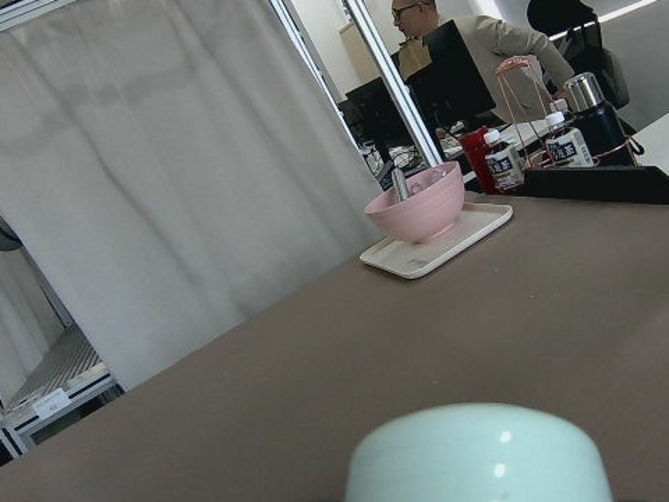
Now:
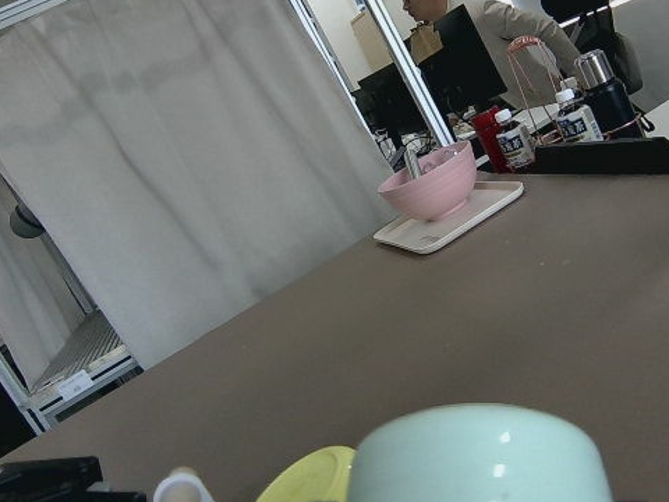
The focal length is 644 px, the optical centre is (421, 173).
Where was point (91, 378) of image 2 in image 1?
[68, 396]
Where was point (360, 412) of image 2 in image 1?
[343, 452]
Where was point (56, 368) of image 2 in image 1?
[33, 385]
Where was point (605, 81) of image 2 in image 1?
[595, 104]
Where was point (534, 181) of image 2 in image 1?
[523, 205]
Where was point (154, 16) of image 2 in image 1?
[139, 27]
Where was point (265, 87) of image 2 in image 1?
[251, 101]
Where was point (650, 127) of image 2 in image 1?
[639, 150]
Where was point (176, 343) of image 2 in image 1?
[156, 362]
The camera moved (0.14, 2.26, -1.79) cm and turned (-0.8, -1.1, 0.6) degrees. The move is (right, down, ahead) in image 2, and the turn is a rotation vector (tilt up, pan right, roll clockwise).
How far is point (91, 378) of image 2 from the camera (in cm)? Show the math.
In image 1: (68, 396)
Lens distortion: small
With the camera's turn undone = (68, 396) rotated by (0.8, 1.1, -0.6) degrees = (88, 387)
Disparity in y = 387 - 378 = 9 px, too small to triangulate
Depth ≈ 175.8 cm
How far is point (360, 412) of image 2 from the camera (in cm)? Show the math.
In image 1: (343, 452)
Lens distortion: small
With the camera's turn undone = (343, 452) rotated by (0.8, 1.1, -0.6) degrees = (359, 442)
Disparity in y = 442 - 412 = 30 px
Pixels from centre = 442 - 173 = 269 px
Depth = (focal length · move down - pixels from centre · move ahead) / disparity = (644 · 2.26 - 269 · (-1.79)) / 30 = (1455.44 - (-481.51)) / 30 = 1936.95 / 30 = 64.6 cm
